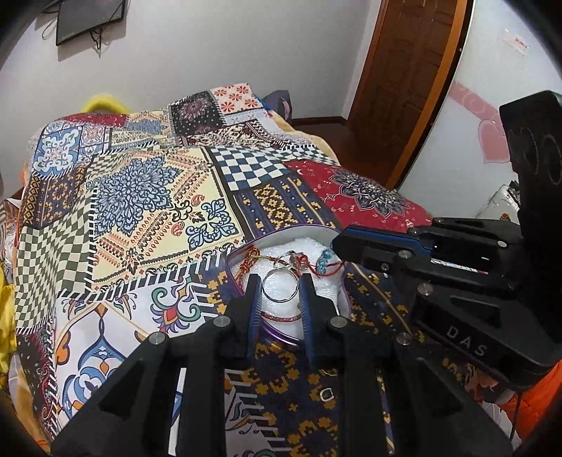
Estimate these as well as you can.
[request] How far from the camera would you say the point at [293, 189] is?
[reply] Around 25.0 cm.
[request] Measure the straight-line distance from the point at [417, 101] to the point at [271, 278].
[reply] Around 177.8 cm.
[request] please estimate depth for the point at [271, 278]
[reply] Around 16.4 cm.
[request] The point at [301, 111] farther than the point at [292, 302] by?
[reply] Around 150.5 cm.
[request] Estimate the distance that separates the point at [301, 111] and the point at [292, 302].
[reply] Around 183.8 cm.
[request] What distance separates the point at [240, 183] from the point at [144, 196]?
[reply] Around 11.6 cm.
[request] I need to know which is nearer the camera, the point at [417, 101] or the point at [144, 196].
[reply] The point at [144, 196].
[request] At what distance from the camera does the point at [240, 183] appear?
[reply] Around 25.4 cm.
